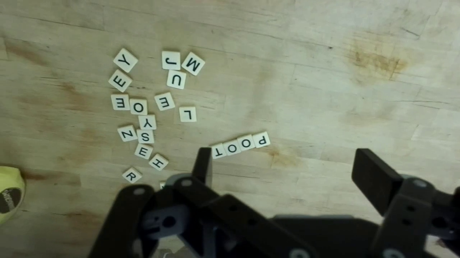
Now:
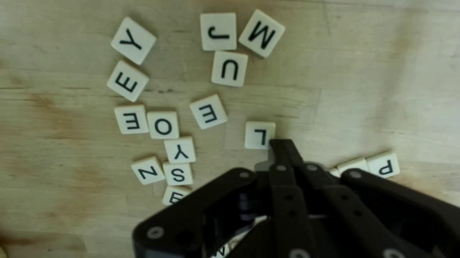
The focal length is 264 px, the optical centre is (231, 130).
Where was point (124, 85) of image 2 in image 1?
[118, 82]
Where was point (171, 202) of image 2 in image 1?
[140, 154]
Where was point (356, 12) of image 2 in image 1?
[240, 57]
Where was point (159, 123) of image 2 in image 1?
[136, 105]
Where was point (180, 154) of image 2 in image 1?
[147, 124]
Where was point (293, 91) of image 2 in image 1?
[210, 94]
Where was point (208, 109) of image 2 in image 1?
[164, 100]
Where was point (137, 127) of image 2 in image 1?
[123, 106]
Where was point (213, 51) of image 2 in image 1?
[168, 70]
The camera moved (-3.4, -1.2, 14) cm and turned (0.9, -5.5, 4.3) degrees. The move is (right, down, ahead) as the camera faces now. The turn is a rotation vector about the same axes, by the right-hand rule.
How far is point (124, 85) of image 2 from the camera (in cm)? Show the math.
Same point in image 1: (118, 82)
Lens distortion: small
Without the rotation = (118, 82) rotated by (-0.9, 5.5, -4.3) degrees = (144, 95)
Parallax in x = 144 − 124 = 20 px
Pixels from centre = 144 − 231 = -87 px
Depth = (focal length × move right − pixels from centre × move ahead) ÷ parallax = (264 × (-3.4) − (-87) × 14) ÷ 20 = (-897.6 − (-1218)) ÷ 20 = 320.4 ÷ 20 = 16.0 cm
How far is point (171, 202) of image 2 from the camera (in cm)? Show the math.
Same point in image 1: (140, 154)
Lens distortion: small
Without the rotation = (140, 154) rotated by (-0.9, 5.5, -4.3) degrees = (170, 163)
Parallax in y = 163 − 202 = -39 px
Pixels from centre = 163 − 130 = 33 px
Depth = (focal length × move down − pixels from centre × move ahead) ÷ parallax = (264 × (-1.2) − 33 × 14) ÷ (-39) = (-316.8 − 462) ÷ (-39) = -778.8 ÷ (-39) = 20.0 cm
